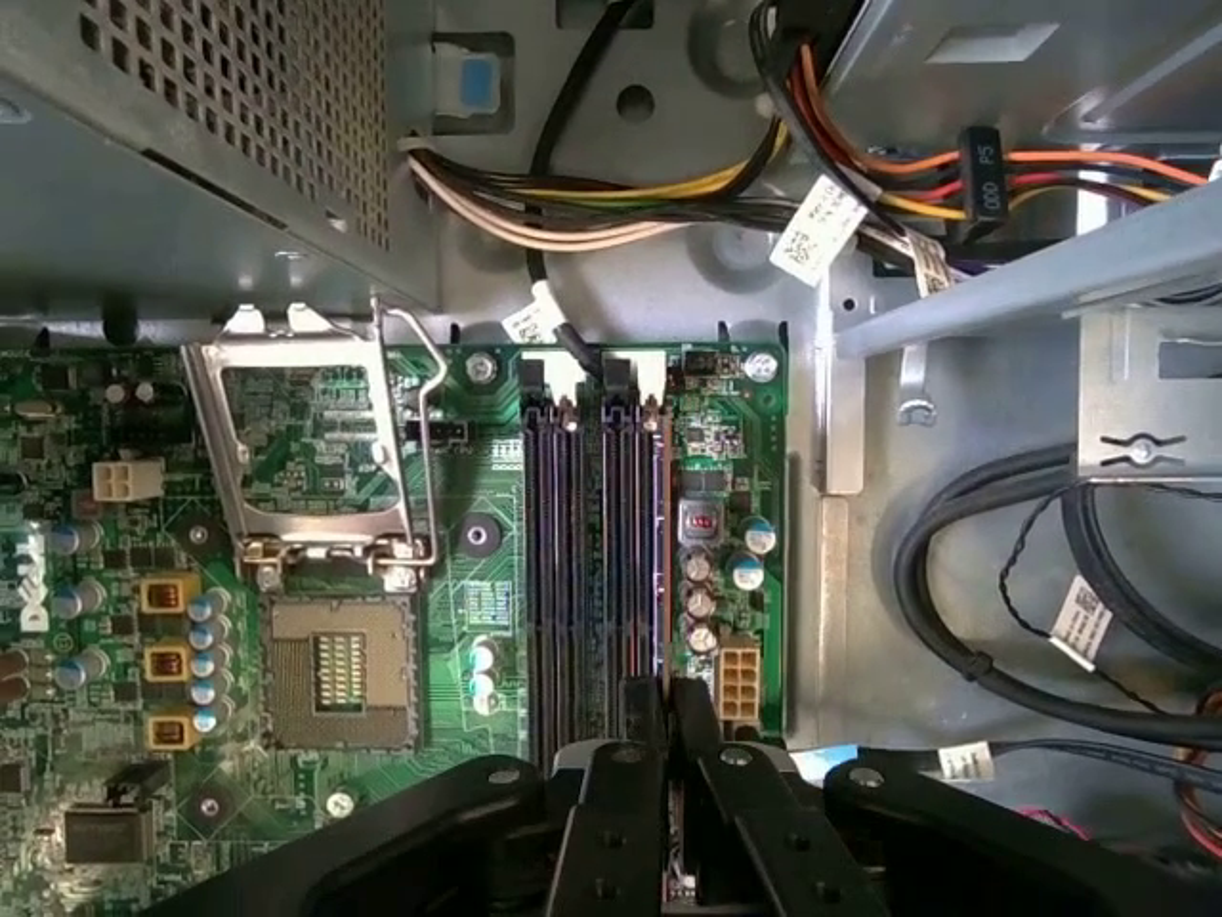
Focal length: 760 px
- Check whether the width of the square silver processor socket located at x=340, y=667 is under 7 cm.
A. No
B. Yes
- B
